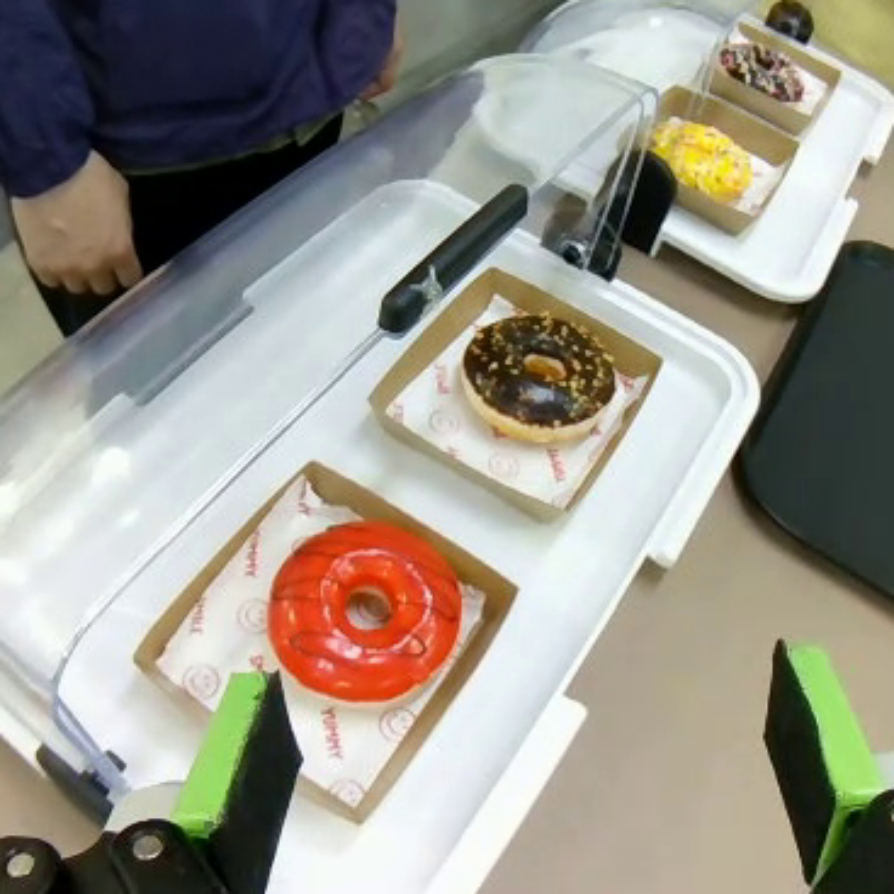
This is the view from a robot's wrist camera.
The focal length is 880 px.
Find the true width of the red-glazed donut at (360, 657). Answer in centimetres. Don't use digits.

Nine centimetres

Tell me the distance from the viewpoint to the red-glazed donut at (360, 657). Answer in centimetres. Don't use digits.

Thirty-nine centimetres

